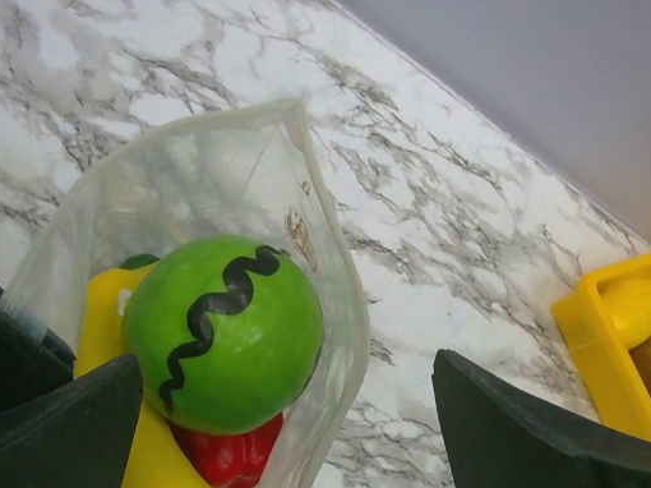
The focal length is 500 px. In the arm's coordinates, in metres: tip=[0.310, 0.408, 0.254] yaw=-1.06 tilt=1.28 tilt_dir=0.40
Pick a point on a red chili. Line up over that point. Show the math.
Red chili: at (230, 461)
Spot straight below the gripper: (258, 387)
Error right in the image ≈ 0.001 m
Error up in the image ≈ -0.021 m
Image right, in the arm's axes = (cos(yaw), sin(yaw)) = (cos(-1.06), sin(-1.06)) = (0.489, -0.872)
Image up, in the arm's axes = (-sin(yaw), cos(yaw)) = (0.872, 0.489)
Move = error right * image right + error up * image up = 0.001 * (0.489, -0.872) + (-0.021) * (0.872, 0.489) = (-0.018, -0.011) m
Goal = tip + move = (0.310, 0.408) + (-0.018, -0.011) = (0.292, 0.397) m
Length of the move = sqrt((-0.018)^2 + (-0.011)^2) = 0.021 m
Lined up before moving (within 0.02 m)? 0.021 >= 0.02, so no
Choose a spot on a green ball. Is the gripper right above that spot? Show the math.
Green ball: at (224, 332)
Spot straight below the gripper: (258, 387)
Error right in the image ≈ -0.014 m
Error up in the image ≈ 0.016 m
Image right, in the arm's axes = (cos(yaw), sin(yaw)) = (cos(-1.06), sin(-1.06)) = (0.489, -0.872)
Image up, in the arm's axes = (-sin(yaw), cos(yaw)) = (0.872, 0.489)
Move = error right * image right + error up * image up = -0.014 * (0.489, -0.872) + 0.016 * (0.872, 0.489) = (0.007, 0.020) m
Goal = tip + move = (0.310, 0.408) + (0.007, 0.020) = (0.317, 0.428) m
Length of the move = sqrt(0.007^2 + 0.020^2) = 0.021 m
Lined up (within 0.02 m)? 0.021 >= 0.02, so no
